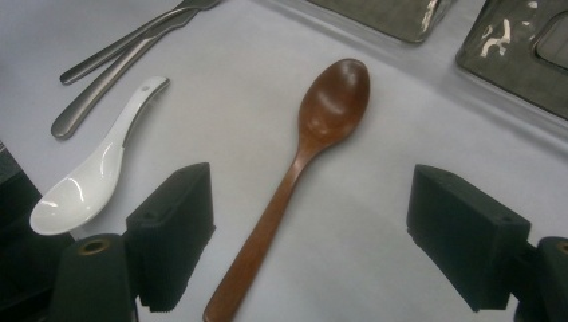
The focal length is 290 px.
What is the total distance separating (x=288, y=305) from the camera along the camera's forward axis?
156 mm

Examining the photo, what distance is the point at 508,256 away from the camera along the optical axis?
6.5cm

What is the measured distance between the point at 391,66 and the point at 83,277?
21.7 centimetres

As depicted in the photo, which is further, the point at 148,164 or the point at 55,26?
the point at 55,26

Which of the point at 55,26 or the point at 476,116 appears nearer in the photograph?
the point at 476,116

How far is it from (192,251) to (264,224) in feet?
0.291

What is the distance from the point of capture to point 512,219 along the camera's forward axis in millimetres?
65

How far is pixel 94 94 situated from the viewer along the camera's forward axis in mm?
233

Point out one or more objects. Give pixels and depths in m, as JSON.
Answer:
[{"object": "brown wooden spoon", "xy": [315, 134], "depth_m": 0.183}]

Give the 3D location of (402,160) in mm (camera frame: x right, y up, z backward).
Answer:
(74, 0, -182)

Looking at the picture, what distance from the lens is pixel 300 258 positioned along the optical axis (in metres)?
0.165

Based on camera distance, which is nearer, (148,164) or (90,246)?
(90,246)

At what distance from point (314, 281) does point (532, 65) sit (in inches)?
6.87

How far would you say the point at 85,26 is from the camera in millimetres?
276

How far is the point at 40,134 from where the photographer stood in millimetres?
227

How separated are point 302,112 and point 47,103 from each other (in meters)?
0.214

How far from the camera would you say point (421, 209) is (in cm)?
9.2

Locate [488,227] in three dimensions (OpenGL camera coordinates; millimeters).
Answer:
(47, -15, -66)
